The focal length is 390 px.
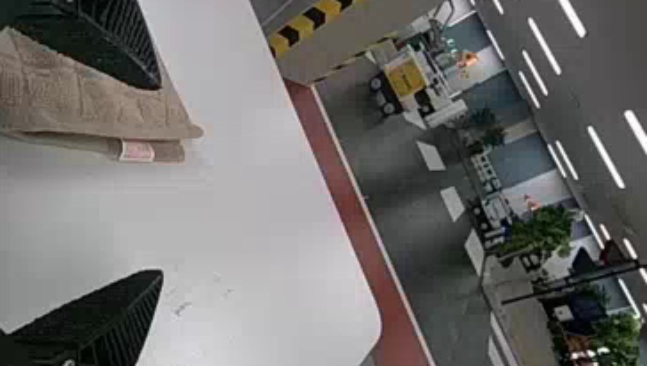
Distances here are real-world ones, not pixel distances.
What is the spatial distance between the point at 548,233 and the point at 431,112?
11.357 ft

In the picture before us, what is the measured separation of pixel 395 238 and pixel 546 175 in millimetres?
11870

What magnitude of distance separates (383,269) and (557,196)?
1264.6 cm

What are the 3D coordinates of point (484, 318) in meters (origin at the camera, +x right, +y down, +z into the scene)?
(2.148, 1.820, 5.235)

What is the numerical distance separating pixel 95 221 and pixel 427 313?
141.82 inches

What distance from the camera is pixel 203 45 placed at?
0.452m

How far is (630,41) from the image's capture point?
4.181 meters

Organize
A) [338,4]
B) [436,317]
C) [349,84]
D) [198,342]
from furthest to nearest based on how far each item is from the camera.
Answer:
[349,84] > [436,317] > [338,4] > [198,342]

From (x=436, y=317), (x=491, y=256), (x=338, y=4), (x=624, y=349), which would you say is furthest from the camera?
(x=624, y=349)

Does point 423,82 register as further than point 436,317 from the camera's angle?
Yes

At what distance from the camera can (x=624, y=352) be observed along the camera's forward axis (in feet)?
33.705

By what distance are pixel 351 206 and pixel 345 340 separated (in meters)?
2.579

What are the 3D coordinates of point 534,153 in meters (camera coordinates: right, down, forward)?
(7.129, -1.002, 13.235)

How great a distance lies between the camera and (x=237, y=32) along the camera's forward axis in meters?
0.535

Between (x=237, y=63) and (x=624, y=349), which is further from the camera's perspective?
(x=624, y=349)

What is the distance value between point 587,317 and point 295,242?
13.714 meters

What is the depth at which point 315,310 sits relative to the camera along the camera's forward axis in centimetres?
42.0

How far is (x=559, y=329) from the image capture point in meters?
11.503

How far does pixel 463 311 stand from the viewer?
448.7cm

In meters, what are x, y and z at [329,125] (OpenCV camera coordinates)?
(0.051, -0.511, 3.405)

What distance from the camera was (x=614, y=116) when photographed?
5.762m

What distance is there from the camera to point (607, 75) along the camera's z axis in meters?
5.266

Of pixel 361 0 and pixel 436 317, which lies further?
pixel 436 317
